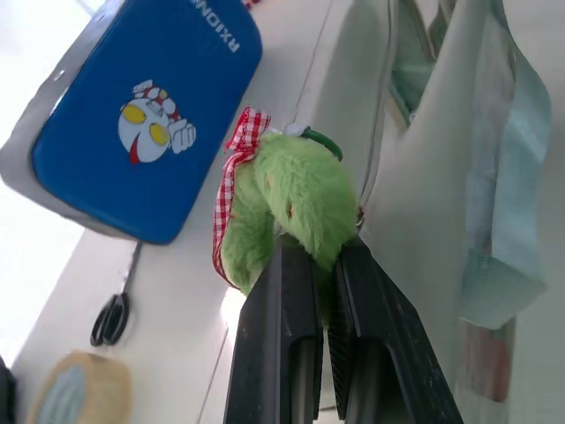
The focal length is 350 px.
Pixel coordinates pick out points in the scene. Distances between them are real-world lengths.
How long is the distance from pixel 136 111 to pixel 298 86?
203mm

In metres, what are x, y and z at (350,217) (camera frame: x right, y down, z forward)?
(0.015, 0.001, 0.079)

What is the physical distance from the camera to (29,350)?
510 millimetres

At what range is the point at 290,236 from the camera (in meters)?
0.080

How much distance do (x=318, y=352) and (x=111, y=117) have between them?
38.2 centimetres

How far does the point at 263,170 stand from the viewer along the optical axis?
9.3 cm

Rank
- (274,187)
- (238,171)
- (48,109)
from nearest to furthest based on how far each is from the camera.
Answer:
(274,187) → (238,171) → (48,109)

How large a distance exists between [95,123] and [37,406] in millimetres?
298

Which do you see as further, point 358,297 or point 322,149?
point 322,149

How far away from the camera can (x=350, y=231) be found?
0.259ft

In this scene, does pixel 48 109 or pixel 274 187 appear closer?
pixel 274 187

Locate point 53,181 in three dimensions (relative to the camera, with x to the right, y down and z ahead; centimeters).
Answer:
(-22.4, -3.1, 33.7)

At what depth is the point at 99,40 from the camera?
14.16 inches

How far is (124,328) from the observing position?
1.376ft

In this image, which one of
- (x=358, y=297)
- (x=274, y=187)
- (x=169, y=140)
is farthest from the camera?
(x=169, y=140)

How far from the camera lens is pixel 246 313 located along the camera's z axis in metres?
0.066

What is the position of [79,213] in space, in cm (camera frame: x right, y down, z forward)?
(-22.1, 0.0, 37.4)

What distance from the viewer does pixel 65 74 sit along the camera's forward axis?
1.198 ft

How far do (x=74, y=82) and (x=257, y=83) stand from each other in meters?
0.248

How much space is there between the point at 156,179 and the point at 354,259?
1.253ft

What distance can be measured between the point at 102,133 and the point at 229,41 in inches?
8.83

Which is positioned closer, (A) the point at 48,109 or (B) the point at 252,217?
(B) the point at 252,217

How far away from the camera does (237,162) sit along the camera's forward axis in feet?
0.346
